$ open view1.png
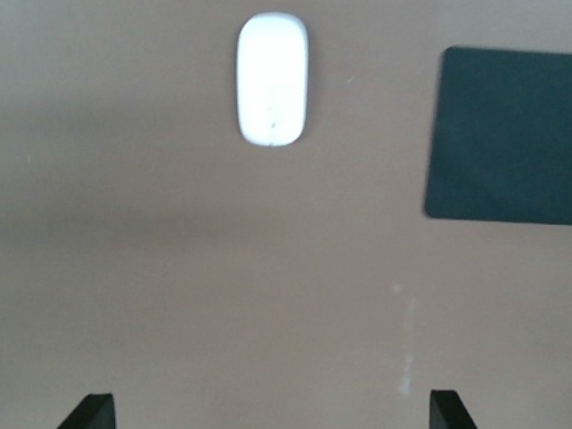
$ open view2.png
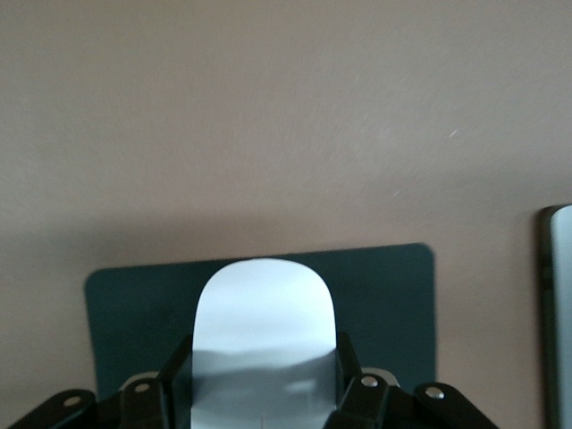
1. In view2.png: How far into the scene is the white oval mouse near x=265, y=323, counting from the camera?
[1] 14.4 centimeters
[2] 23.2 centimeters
1
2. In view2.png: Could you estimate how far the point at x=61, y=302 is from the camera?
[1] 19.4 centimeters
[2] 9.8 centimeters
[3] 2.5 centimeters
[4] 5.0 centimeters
1
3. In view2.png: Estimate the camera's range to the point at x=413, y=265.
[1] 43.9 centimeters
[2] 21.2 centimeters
2
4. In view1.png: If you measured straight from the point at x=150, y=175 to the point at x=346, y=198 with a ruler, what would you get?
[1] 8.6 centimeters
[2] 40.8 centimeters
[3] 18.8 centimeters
3
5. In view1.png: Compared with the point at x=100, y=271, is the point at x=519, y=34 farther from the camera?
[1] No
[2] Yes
1
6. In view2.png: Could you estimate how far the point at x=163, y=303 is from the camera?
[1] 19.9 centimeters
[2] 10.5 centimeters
1
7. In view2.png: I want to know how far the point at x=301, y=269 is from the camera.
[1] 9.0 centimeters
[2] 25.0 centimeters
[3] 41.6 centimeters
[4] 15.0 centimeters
4
